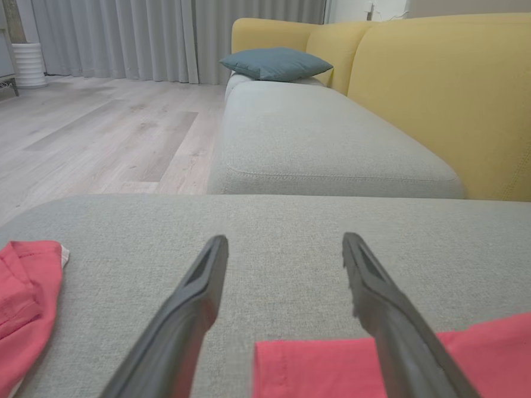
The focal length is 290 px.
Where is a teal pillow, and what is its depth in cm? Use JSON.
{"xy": [281, 64], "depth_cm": 152.5}
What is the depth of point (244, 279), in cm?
25.5
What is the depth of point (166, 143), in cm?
159.4
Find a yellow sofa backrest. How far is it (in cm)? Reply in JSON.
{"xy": [522, 91], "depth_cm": 55.4}
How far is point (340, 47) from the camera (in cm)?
159.8
